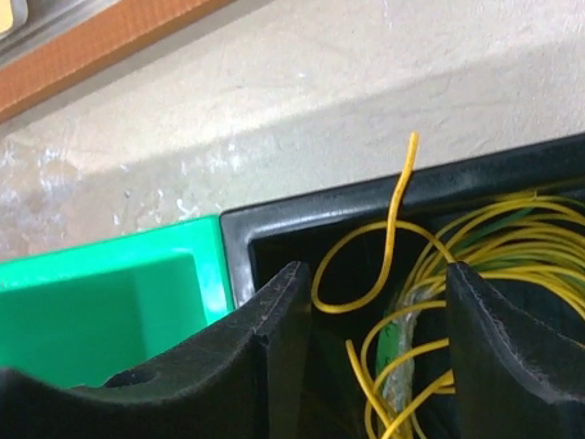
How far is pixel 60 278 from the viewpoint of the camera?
0.193m

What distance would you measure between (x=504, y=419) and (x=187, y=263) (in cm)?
11.4

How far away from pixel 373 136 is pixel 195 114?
0.292 ft

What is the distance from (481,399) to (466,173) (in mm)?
56

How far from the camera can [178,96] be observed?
0.883ft

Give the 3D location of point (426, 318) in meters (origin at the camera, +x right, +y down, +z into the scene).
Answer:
(0.049, 0.036, 0.197)

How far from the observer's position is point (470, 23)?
0.201m

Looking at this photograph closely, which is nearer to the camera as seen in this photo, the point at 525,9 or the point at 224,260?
the point at 224,260

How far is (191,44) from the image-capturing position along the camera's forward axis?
0.869ft

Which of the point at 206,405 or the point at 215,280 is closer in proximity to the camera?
the point at 206,405

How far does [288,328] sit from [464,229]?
0.097m

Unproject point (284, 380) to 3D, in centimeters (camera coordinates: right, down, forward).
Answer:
(-0.1, 3.1, 11.0)

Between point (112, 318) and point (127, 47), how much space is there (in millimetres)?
120

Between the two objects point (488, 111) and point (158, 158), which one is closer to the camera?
point (488, 111)

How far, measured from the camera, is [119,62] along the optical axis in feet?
0.939

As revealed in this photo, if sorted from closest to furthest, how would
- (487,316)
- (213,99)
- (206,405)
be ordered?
(206,405)
(487,316)
(213,99)

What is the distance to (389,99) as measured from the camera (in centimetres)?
21.8

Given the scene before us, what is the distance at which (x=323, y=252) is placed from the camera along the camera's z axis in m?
0.171

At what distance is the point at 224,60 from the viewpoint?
0.840 feet

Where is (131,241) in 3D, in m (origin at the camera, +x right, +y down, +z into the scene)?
(-0.048, 0.007, 0.178)

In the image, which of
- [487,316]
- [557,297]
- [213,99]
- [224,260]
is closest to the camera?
[487,316]

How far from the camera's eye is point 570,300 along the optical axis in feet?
0.581

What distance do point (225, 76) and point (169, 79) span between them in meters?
0.032
